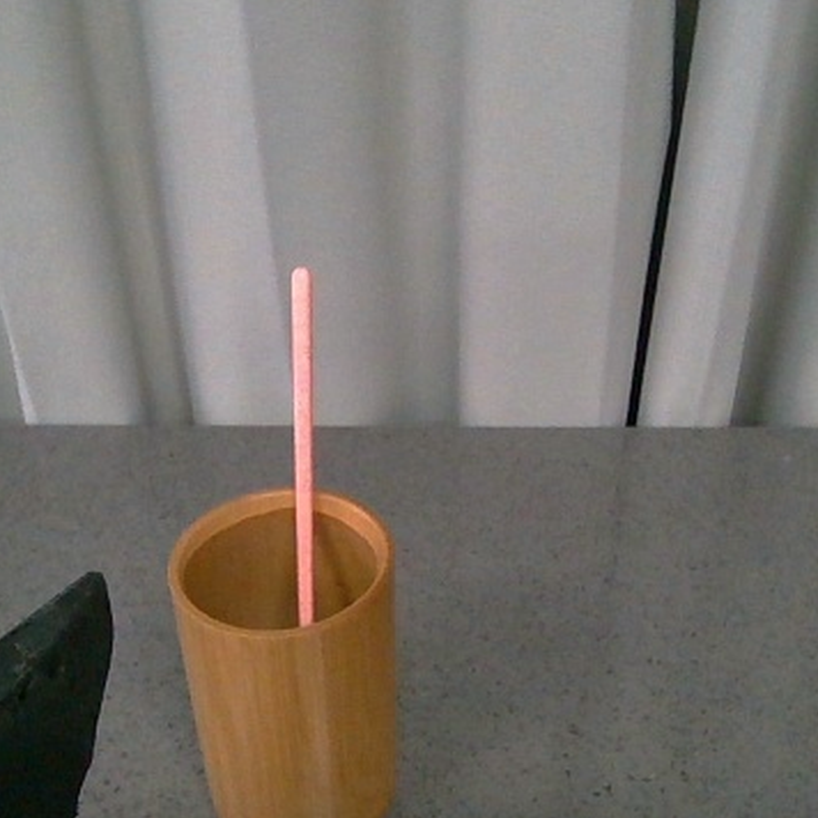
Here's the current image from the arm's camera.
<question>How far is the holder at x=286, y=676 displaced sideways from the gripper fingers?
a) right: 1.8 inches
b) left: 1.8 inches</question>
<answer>b</answer>
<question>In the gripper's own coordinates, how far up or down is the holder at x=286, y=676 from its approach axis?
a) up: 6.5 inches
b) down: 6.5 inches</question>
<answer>b</answer>
